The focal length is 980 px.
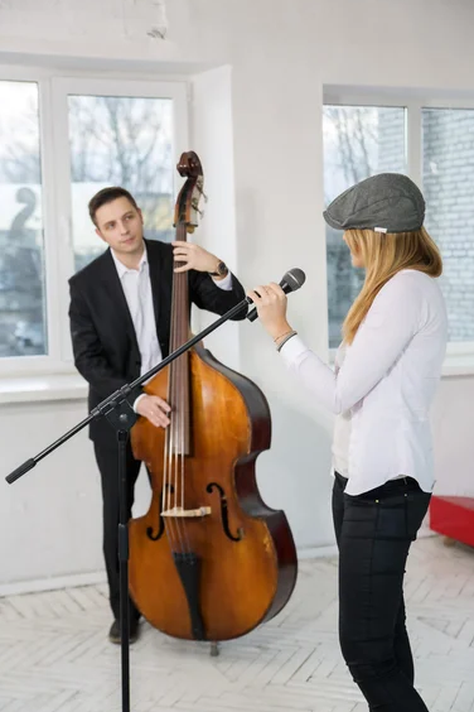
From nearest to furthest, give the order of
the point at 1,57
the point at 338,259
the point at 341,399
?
the point at 341,399 → the point at 1,57 → the point at 338,259

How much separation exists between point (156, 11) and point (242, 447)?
2004mm

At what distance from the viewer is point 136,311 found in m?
3.52

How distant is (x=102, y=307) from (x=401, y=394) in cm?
166

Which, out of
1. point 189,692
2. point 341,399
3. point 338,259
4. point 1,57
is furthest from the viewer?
point 338,259

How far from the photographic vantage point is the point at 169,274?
3511mm

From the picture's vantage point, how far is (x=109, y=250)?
355 centimetres

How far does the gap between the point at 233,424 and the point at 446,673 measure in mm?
1065

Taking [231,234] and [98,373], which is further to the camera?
[231,234]

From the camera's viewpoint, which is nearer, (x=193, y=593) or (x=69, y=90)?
(x=193, y=593)

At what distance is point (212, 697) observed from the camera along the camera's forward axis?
9.98 ft

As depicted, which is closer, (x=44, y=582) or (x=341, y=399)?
(x=341, y=399)

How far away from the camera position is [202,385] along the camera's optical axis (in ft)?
10.3

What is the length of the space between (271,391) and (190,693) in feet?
5.33

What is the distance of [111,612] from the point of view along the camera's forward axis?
3.85 meters

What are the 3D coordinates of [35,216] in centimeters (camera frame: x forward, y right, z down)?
(437, -89, -62)

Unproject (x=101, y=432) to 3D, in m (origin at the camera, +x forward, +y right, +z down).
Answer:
(3.51, -0.48, 0.27)

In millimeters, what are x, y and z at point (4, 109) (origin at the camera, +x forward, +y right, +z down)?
(4279, -1009, -1069)

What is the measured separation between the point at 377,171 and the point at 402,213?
118 inches

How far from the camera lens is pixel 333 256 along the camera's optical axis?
16.1ft

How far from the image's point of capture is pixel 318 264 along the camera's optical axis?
4444mm

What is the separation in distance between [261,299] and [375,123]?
10.0 feet

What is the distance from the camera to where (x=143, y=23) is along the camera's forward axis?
4054 mm
